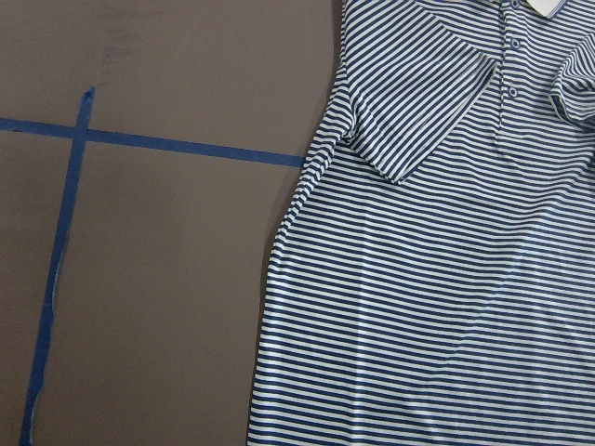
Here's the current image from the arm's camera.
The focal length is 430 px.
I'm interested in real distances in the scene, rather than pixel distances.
The distance of the spot at pixel (362, 319) from the spot at pixel (564, 188) is about 23.2 centimeters.
The range from the camera to the spot at pixel (362, 319) is 36.2 centimeters.
The actual distance between the spot at pixel (276, 97) and the spot at pixel (47, 203) is close to 20.7 centimeters.
Measured from the camera, the spot at pixel (276, 97) is 38.5 centimeters away.
The z-distance from the camera to the spot at pixel (437, 388) is 36.3 centimeters.
Relative to the camera, the spot at pixel (305, 49) sits at a depth of 39.7 centimeters.
In camera coordinates, the spot at pixel (564, 188) has a depth of 40.6 centimeters.
